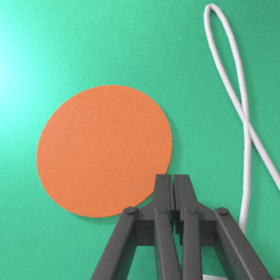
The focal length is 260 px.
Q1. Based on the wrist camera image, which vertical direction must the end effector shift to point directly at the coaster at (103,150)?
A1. Up

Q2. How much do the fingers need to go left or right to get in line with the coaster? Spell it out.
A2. Left by five centimetres

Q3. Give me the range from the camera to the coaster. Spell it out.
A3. Eighteen centimetres

